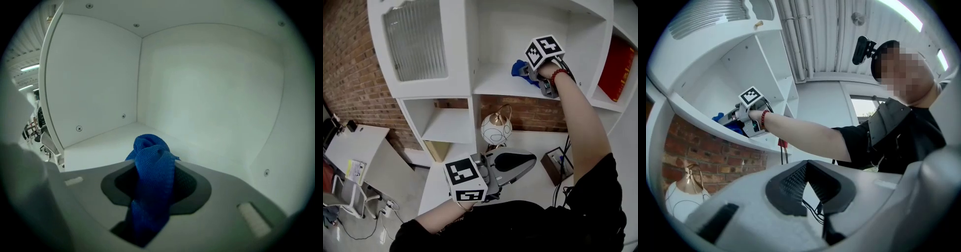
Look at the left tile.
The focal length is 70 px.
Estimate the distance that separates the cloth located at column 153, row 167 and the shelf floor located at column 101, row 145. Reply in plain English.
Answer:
Somewhere around 15.2 cm.
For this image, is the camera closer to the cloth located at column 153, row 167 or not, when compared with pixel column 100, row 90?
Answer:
yes
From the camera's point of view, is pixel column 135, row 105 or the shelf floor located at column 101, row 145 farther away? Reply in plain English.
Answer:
Pixel column 135, row 105.
